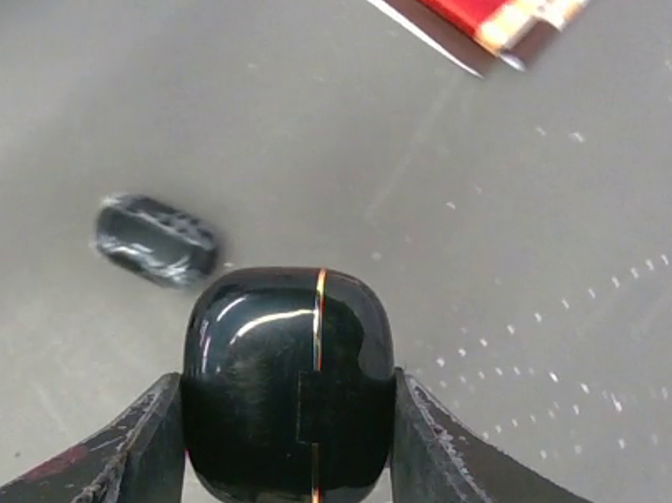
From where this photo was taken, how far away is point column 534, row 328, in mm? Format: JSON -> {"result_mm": 330}
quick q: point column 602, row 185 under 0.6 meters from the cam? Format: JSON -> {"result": true}
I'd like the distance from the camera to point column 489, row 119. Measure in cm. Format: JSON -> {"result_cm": 36.4}
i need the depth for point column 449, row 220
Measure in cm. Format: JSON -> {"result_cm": 34.9}
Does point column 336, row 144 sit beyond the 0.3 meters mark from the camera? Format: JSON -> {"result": true}
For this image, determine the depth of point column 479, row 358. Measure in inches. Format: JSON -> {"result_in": 12.9}
